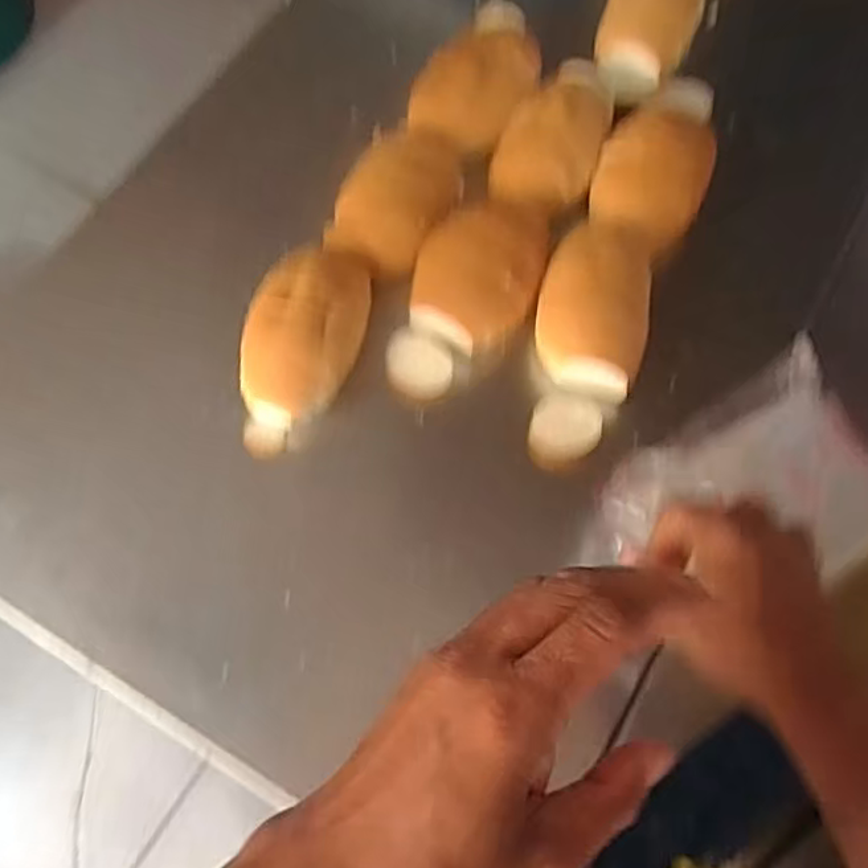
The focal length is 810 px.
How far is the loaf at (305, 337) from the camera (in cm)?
64.1
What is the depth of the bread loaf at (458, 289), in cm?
66.2
